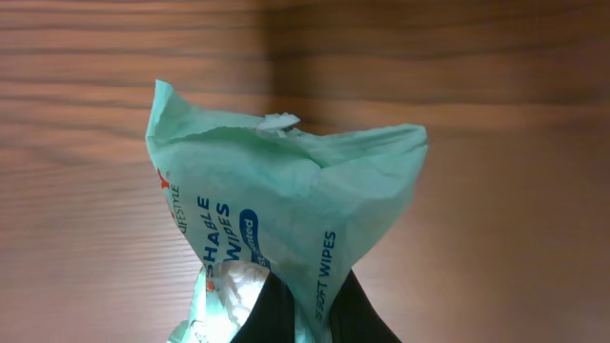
Q1. am i right that the surface at column 154, row 328 is further from camera than the surface at column 57, row 108
A1. yes

Q2. What's the depth of the surface at column 61, row 181 in this frame?
A2. roughly 180 millimetres

Q3. Now find how far the surface at column 285, row 79 is from the surface at column 384, row 38.
A3. roughly 61 millimetres

